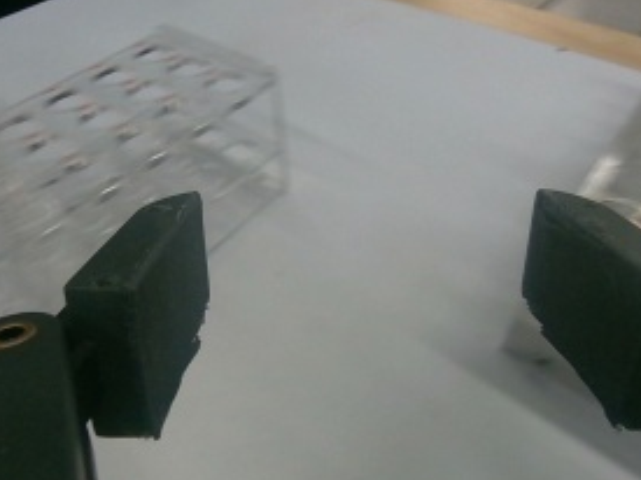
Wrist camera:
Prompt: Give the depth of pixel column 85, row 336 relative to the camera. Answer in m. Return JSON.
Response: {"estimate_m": 0.071}

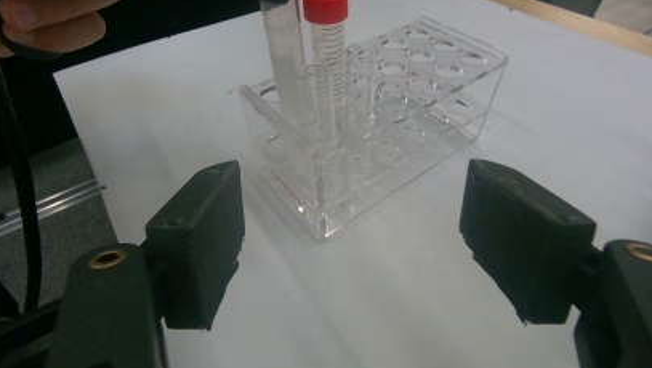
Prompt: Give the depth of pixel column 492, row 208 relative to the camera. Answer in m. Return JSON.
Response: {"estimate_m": 0.086}

